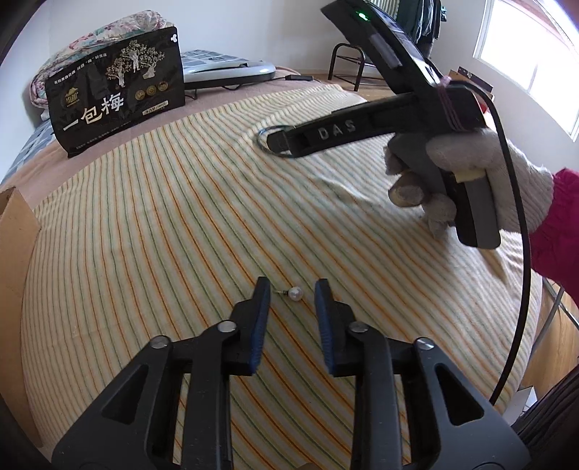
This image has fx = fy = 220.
The small pearl earring at <295, 293> is at a depth of thirteen centimetres.
Of the surface at <211, 56> and the striped bedspread at <163, 224>, the one in front from the camera's view is the striped bedspread at <163, 224>.
The z-distance from the camera to the surface at <141, 336> is ten centimetres.
